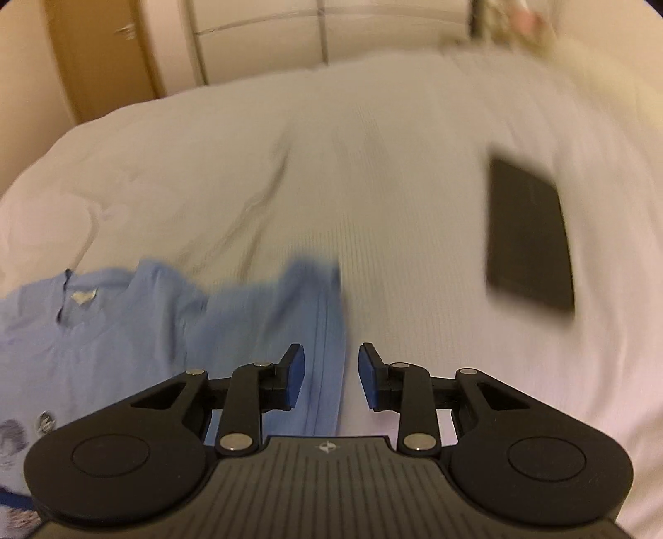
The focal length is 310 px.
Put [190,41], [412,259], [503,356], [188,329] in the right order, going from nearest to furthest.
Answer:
1. [503,356]
2. [412,259]
3. [188,329]
4. [190,41]

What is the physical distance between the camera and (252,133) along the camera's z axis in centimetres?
43.4

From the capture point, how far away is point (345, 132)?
31.8 centimetres

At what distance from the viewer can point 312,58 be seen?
140.2cm

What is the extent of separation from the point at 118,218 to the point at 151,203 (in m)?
0.06

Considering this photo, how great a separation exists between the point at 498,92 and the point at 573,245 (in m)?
0.23

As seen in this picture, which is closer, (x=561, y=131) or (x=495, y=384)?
(x=495, y=384)

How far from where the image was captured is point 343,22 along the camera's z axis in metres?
1.21

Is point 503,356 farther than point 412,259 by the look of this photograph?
No

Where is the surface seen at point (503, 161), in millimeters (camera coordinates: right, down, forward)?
(147, -101, 215)

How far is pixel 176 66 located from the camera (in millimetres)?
1442

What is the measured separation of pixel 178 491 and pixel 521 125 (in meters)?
0.36

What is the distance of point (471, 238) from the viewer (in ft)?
0.58

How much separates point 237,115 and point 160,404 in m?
0.57

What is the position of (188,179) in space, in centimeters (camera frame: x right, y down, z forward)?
(-19.4, -14.4, 38.6)

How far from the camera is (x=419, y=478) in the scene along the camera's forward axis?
47 mm

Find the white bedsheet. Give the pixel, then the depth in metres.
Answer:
[372, 166], 0.249 metres

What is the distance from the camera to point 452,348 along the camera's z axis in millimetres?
148
